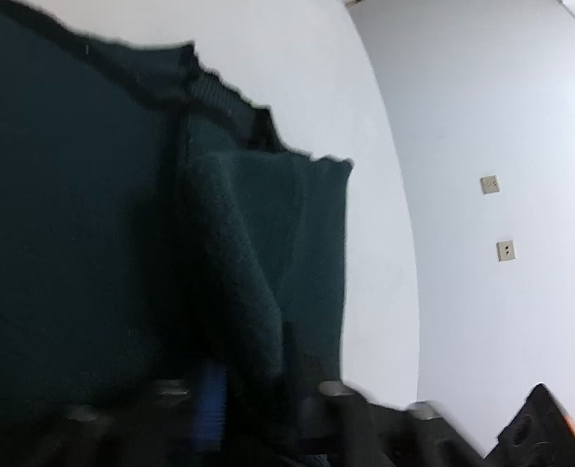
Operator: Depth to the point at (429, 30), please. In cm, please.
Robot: I'd say 155.4 cm.
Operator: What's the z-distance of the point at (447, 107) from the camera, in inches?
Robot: It's 56.0 in away.
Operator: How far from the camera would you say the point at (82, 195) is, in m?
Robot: Estimated at 0.113 m.
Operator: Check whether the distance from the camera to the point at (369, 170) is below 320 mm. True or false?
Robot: false
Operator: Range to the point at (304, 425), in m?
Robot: Around 0.068 m.
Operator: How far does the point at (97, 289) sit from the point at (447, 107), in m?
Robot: They're about 1.797 m apart.
